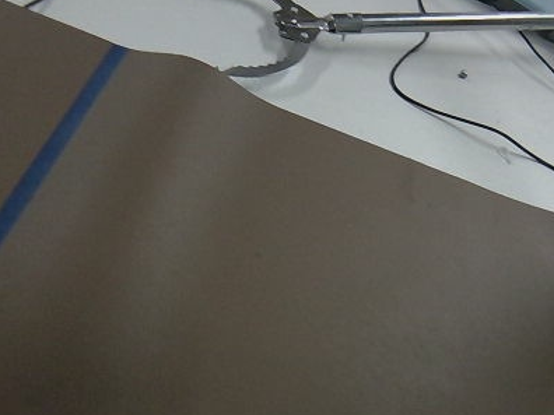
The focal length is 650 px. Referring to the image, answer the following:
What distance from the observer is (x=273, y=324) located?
32.9 centimetres

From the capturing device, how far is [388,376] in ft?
1.073

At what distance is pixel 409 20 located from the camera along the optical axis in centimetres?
65.4

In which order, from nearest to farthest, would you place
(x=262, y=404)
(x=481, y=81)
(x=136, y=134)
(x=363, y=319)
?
(x=262, y=404) < (x=363, y=319) < (x=136, y=134) < (x=481, y=81)

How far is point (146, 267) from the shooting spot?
330 mm

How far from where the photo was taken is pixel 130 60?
414 millimetres

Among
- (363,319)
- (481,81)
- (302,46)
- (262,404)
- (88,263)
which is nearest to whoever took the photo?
(262,404)

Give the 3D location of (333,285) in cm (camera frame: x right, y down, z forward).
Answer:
(3.1, 4.3, 35.3)

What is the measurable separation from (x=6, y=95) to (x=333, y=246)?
0.196m

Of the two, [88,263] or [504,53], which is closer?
[88,263]

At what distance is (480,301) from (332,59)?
13.45 inches

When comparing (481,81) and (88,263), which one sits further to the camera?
(481,81)

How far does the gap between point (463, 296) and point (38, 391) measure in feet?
0.759

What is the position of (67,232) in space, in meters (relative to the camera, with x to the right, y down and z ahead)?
(-0.102, 0.013, 0.330)

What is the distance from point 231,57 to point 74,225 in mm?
309

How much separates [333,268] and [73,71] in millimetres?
190

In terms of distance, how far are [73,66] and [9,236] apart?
12.4cm

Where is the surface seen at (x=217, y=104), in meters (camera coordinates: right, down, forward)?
(-0.036, -0.063, 0.412)

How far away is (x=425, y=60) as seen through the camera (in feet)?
2.256

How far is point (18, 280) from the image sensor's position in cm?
30.9

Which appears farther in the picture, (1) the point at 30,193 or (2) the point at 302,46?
(2) the point at 302,46

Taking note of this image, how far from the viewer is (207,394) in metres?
0.298

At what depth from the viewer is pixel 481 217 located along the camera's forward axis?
16.40 inches
